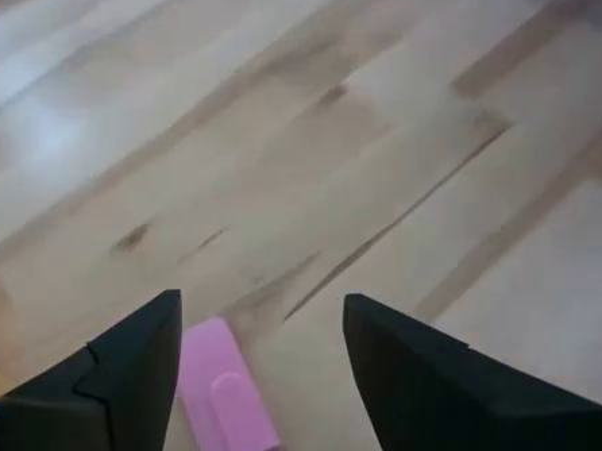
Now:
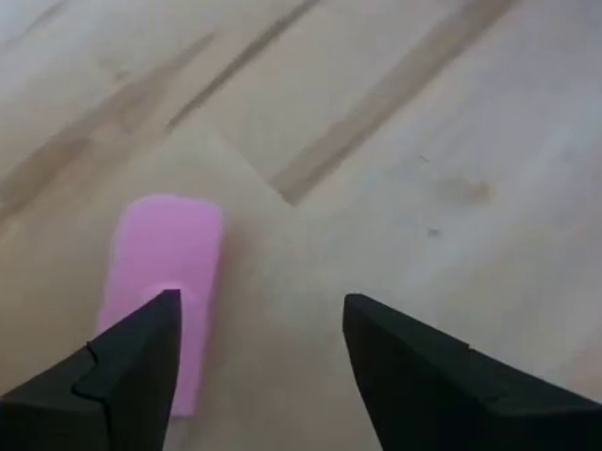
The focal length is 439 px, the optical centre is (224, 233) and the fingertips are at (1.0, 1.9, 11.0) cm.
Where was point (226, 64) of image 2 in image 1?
[327, 272]
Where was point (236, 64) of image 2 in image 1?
[334, 273]
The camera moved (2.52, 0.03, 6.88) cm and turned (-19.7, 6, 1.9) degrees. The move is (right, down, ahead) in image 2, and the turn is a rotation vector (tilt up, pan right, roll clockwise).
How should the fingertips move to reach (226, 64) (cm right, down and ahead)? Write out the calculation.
Match in image 1: (327, 272)
Lens distortion: small
Corrected for the turn = (327, 272) rotated by (19.7, -6, -1.9) degrees = (280, 116)
Parallax in x = 280 − 226 = 54 px
Pixels from centre = 280 − 224 = 56 px
Depth = (focal length × move right − pixels from centre × move ahead) ÷ parallax = (439 × 2.52 − 56 × 6.88) ÷ 54 = (1106.28 − 385.28) ÷ 54 = 721 ÷ 54 = 13.4 cm
Right of the camera = (x − centre x) × depth ÷ focal length = (226 − 224) × 13.4 ÷ 439 = 0.1 cm
Down from the camera = (y − centre y) × depth ÷ focal length = (64 − 233) × 13.4 ÷ 439 = -5.2 cm
From the fingertips = (right, down, depth) − fingertips = (0.1, -5.2, 13.4) − (1.0, 1.9, 11.0) = (-0.9, -7.1, 2.4) cm
Would closing now pinch that exact spot? no
